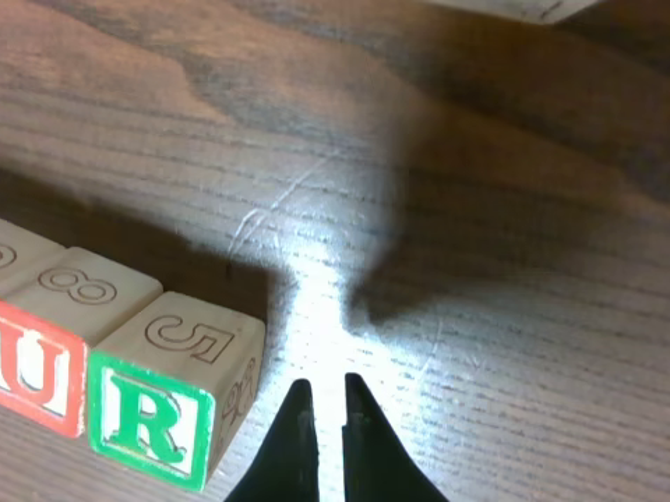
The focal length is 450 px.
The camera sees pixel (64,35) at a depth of 10 centimeters.
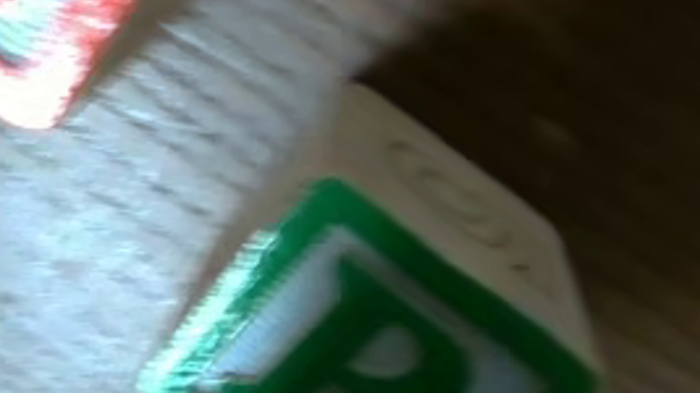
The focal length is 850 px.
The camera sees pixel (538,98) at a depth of 10 centimeters.
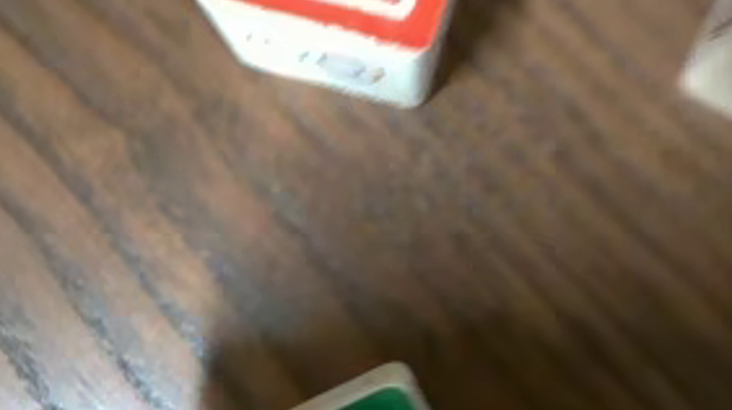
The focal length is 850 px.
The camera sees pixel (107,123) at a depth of 13 centimeters.
